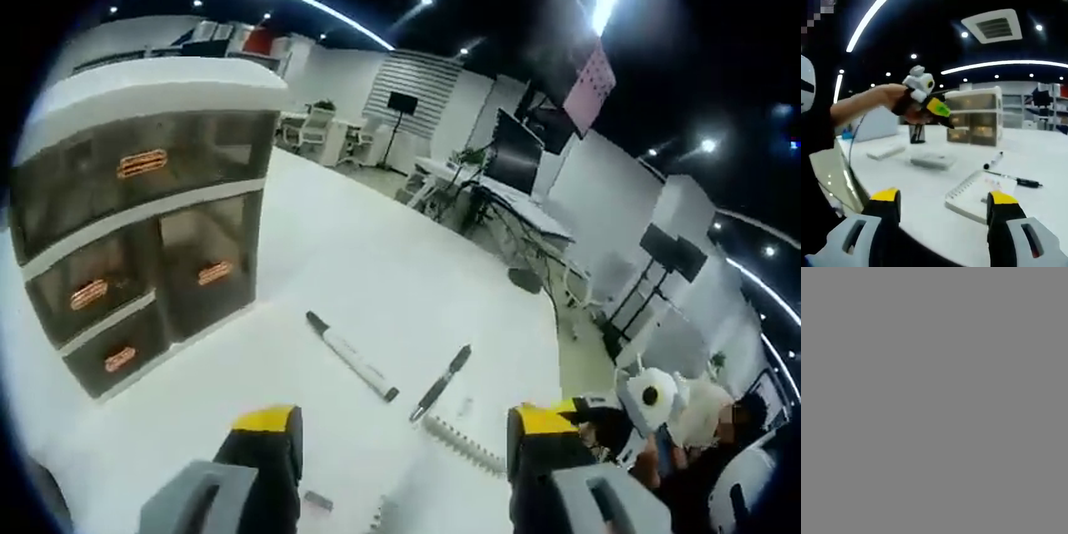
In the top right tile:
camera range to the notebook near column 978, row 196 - 0.149 m.
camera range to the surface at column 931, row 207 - 0.151 m.
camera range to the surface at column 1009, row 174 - 0.210 m.
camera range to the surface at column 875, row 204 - 0.076 m.
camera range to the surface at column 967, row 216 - 0.121 m.
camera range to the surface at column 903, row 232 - 0.105 m.
